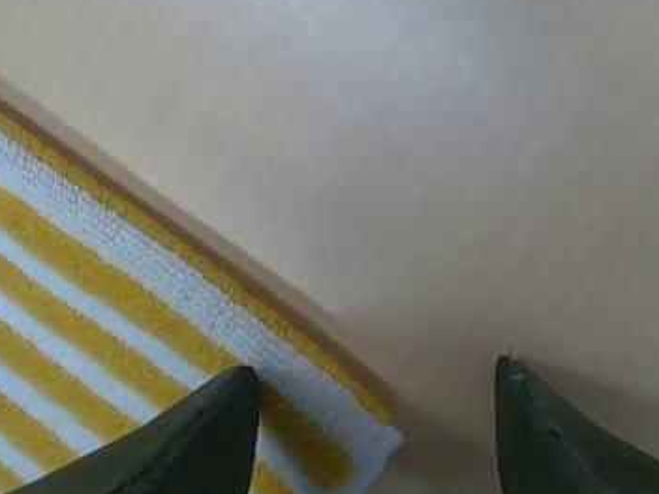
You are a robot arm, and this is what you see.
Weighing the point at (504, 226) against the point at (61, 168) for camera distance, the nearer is the point at (504, 226).
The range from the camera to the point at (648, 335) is 13.6 cm.
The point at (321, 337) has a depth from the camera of 15.9 cm.
